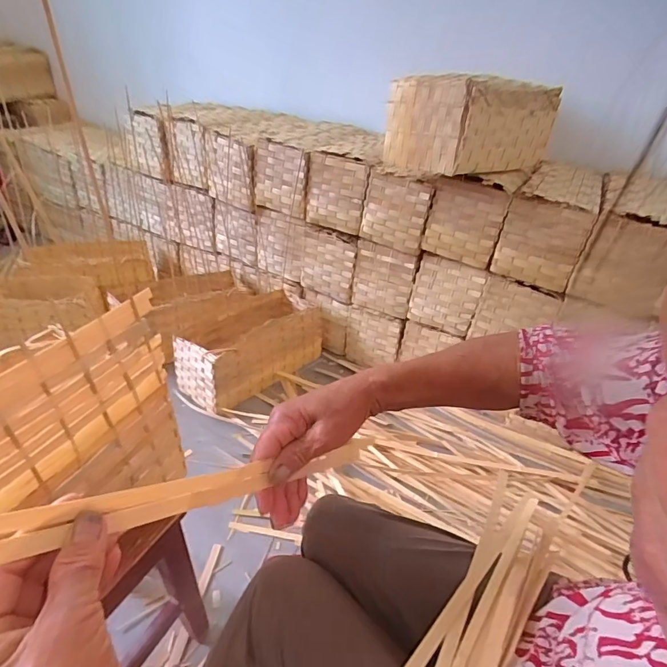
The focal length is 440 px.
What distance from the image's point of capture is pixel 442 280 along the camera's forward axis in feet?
3.901

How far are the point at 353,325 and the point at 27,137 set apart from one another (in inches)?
60.65

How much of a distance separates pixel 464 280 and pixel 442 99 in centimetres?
44.6

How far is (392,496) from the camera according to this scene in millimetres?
1049

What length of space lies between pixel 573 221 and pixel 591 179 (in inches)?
9.83

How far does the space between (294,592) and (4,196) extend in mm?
2254

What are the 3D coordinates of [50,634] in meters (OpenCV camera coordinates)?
(-0.131, 0.140, 0.202)

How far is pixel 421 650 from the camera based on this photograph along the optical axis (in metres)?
0.389

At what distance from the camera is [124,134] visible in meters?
1.492

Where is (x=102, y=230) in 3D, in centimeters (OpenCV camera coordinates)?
(-95.3, -42.5, 179.5)

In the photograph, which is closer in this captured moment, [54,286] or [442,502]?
[442,502]

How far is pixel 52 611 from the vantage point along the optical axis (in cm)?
21.0

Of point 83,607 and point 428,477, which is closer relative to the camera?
point 83,607

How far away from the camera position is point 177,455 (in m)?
0.575

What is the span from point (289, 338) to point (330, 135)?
2.069 ft

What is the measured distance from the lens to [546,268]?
103.5cm

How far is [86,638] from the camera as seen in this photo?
20.6cm

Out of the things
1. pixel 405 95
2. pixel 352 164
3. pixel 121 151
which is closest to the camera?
pixel 405 95

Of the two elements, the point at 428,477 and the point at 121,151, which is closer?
the point at 428,477

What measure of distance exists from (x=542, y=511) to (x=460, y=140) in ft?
2.807

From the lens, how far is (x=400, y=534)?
0.477 metres

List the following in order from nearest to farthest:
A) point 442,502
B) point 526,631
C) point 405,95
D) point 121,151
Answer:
point 526,631
point 405,95
point 442,502
point 121,151

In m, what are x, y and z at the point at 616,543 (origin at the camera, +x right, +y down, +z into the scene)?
(0.627, 0.466, 0.964)
